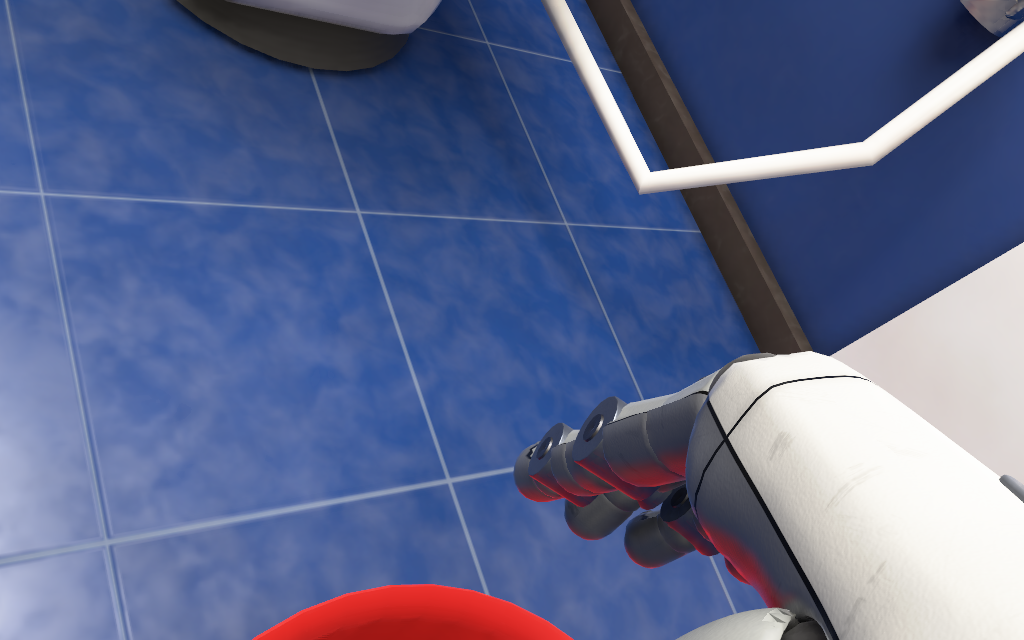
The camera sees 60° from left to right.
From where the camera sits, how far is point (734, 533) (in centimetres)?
11.6

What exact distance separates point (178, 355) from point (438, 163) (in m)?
0.449

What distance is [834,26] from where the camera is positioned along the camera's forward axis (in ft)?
4.083

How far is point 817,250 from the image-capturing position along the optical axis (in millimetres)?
1274

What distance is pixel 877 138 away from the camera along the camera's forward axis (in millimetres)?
969

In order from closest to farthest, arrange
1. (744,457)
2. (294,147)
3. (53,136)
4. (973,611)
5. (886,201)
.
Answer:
(973,611) < (744,457) < (53,136) < (294,147) < (886,201)

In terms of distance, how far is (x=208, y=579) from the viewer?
70.1 cm

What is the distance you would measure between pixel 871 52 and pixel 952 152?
0.182 m

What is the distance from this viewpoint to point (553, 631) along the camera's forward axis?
0.552 metres

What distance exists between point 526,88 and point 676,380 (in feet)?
1.590

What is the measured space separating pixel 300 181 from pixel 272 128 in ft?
0.235

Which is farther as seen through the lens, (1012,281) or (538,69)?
(538,69)

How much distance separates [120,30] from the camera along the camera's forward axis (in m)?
0.932

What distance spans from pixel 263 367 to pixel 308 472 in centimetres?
10.7

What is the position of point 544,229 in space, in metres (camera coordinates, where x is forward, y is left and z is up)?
(1.170, -0.042, 0.118)

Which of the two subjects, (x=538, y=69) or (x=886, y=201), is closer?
(x=886, y=201)

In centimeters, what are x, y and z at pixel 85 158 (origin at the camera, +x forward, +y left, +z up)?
(83.0, 39.5, 15.0)

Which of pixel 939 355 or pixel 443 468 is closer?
pixel 443 468

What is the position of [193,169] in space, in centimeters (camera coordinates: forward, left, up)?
(89.4, 31.8, 15.0)

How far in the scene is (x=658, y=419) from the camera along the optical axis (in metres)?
0.157

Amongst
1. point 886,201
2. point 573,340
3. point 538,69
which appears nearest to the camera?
point 573,340

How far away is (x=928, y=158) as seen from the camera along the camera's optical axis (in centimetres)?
115.1

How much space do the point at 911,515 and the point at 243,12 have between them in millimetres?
1074
